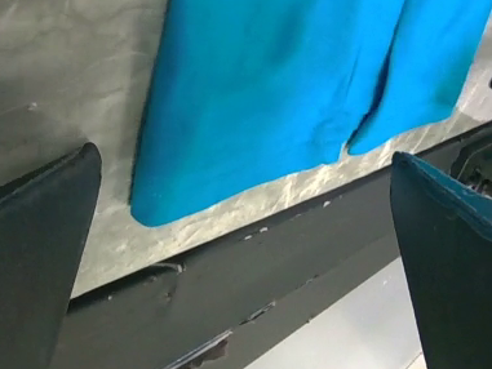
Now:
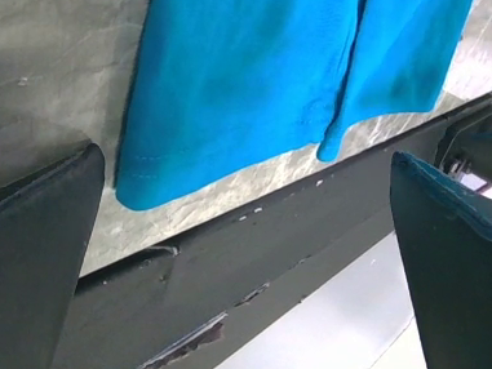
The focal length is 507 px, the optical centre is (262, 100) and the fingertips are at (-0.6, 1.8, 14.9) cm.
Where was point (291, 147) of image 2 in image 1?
[300, 167]
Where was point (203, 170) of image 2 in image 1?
[213, 189]
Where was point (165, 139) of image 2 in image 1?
[177, 159]
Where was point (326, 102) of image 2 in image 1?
[336, 123]
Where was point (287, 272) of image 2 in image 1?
[294, 292]
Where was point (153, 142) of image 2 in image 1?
[165, 162]
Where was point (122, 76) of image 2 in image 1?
[128, 101]
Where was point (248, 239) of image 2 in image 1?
[254, 258]
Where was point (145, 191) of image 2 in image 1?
[157, 208]
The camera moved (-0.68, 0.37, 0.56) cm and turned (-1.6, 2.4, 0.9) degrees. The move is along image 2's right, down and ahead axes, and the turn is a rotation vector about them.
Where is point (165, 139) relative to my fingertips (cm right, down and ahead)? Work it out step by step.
Match in image 1: (177, 159)
Lens distortion: small
With the camera's turn undone = (177, 159) rotated by (1.6, -2.4, -0.9) degrees = (156, 147)
Disparity in x = 156 - 165 = -9 px, too small to triangulate
Depth by eye ≈ 15.9 cm
Right of the camera = (x - centre x) · depth / focal length = (165 - 262) · 15.9 / 507 = -3.0 cm
Down from the camera = (y - centre y) · depth / focal length = (139 - 100) · 15.9 / 507 = 1.2 cm
Offset = (right, down, depth) - fingertips = (-3.0, 1.2, 15.9) - (-0.6, 1.8, 14.9) = (-2.4, -0.6, 1.0) cm
Is that point where the fingertips would close? maybe
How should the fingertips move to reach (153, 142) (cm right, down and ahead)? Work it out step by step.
Match in image 1: (165, 162)
Lens distortion: small
With the camera's turn undone = (165, 162) rotated by (1.6, -2.4, -0.9) degrees = (144, 150)
Disparity in x = 144 - 153 = -9 px, too small to triangulate
Depth by eye ≈ 15.6 cm
Right of the camera = (x - centre x) · depth / focal length = (153 - 262) · 15.6 / 507 = -3.4 cm
Down from the camera = (y - centre y) · depth / focal length = (142 - 100) · 15.6 / 507 = 1.3 cm
Offset = (right, down, depth) - fingertips = (-3.4, 1.3, 15.6) - (-0.6, 1.8, 14.9) = (-2.8, -0.5, 0.7) cm
Is that point where the fingertips would close? maybe
